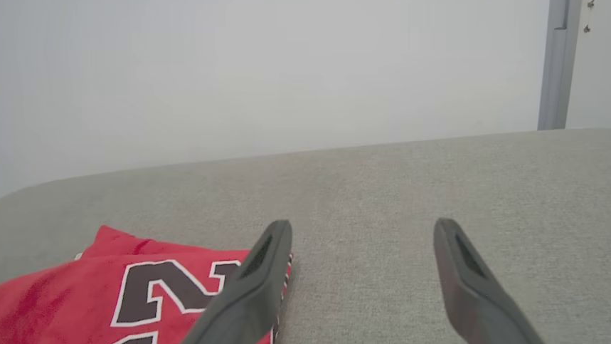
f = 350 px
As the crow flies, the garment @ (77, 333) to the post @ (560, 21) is 69.3 centimetres.
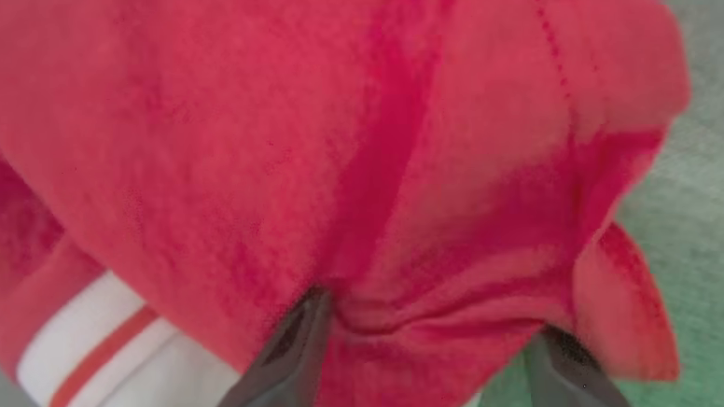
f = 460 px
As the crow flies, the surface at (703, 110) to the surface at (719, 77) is 0.6 centimetres.
